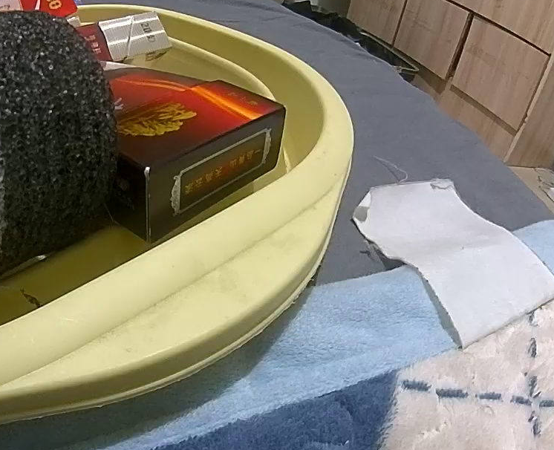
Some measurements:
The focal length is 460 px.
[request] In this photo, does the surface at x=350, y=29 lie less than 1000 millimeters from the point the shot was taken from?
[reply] No.
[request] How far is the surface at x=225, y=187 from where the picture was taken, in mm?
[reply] 165 millimeters.
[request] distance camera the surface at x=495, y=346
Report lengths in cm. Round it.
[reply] 18 centimeters.
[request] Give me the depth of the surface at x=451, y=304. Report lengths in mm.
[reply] 187 millimeters.
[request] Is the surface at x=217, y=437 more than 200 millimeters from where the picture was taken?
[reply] No.
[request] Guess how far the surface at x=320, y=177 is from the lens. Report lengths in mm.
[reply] 159 millimeters.
